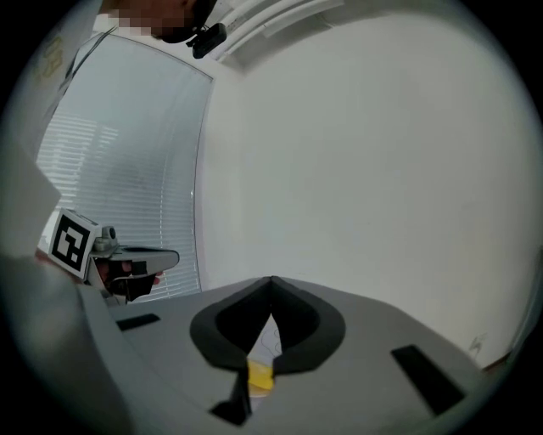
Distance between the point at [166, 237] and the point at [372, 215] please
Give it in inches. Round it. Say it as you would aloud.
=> thirty-two inches
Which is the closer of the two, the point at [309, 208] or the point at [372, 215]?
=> the point at [372, 215]
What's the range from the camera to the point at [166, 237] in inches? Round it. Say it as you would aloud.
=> eighteen inches
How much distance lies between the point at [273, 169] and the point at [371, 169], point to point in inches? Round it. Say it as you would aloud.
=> eighteen inches
